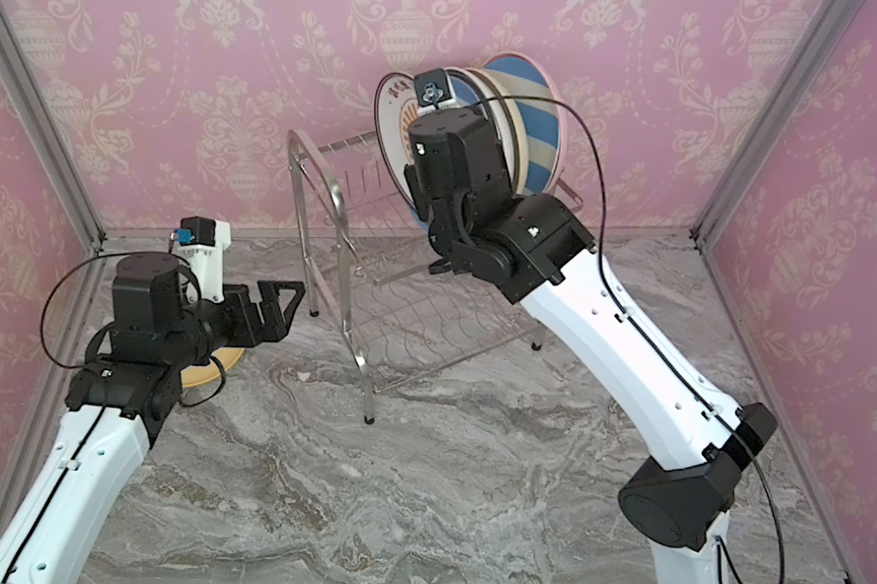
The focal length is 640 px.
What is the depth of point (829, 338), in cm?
94.8
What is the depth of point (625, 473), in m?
0.93
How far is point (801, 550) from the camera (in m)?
0.86
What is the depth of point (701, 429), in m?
0.48
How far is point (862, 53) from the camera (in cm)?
88.9
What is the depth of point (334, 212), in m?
0.73
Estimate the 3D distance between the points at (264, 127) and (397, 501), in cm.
64.5
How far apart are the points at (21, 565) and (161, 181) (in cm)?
86.6
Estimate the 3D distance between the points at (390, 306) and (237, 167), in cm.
38.0
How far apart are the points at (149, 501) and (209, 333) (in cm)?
37.6
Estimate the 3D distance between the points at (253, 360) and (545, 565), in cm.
53.5
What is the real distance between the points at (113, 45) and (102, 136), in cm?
18.1
